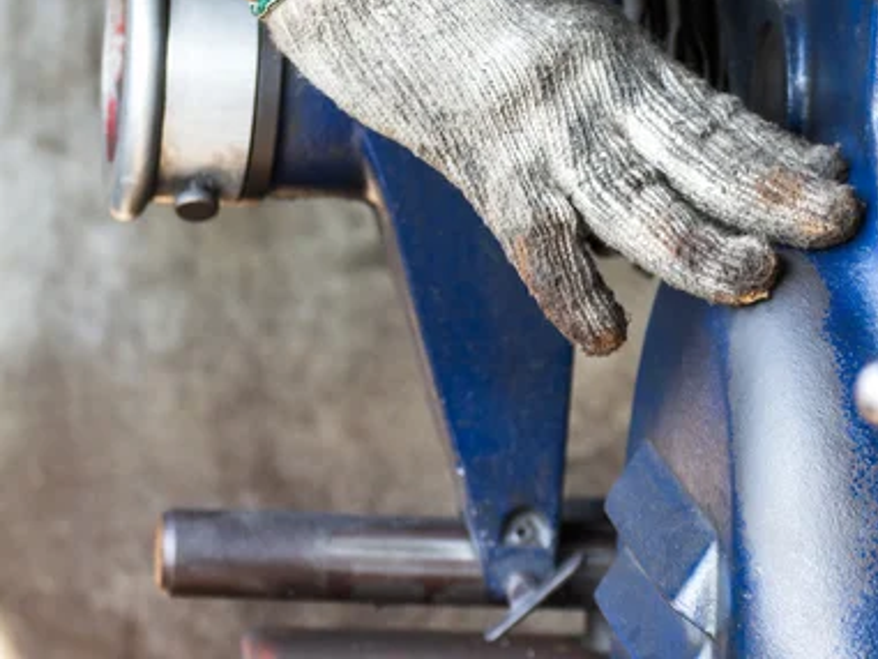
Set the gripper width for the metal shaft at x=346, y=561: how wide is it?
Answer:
31 mm, roughly.
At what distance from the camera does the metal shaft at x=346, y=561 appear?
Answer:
Roughly 1096 mm from the viewpoint.
